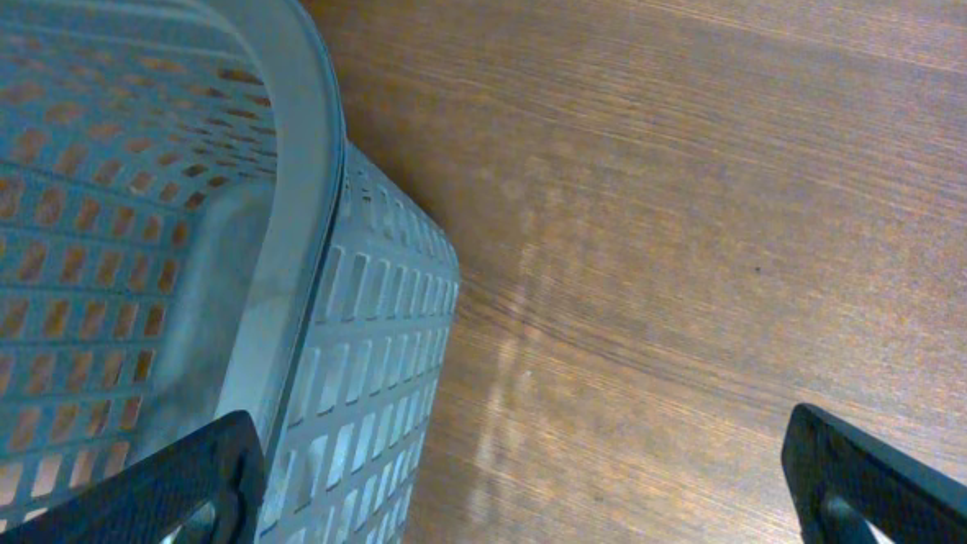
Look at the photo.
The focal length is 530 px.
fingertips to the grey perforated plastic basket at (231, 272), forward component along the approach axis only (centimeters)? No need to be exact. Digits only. 31
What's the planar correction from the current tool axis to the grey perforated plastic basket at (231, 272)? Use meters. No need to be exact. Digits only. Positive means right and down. (-0.24, 0.14)
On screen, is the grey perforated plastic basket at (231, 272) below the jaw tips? no
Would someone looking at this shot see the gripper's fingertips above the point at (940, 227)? no
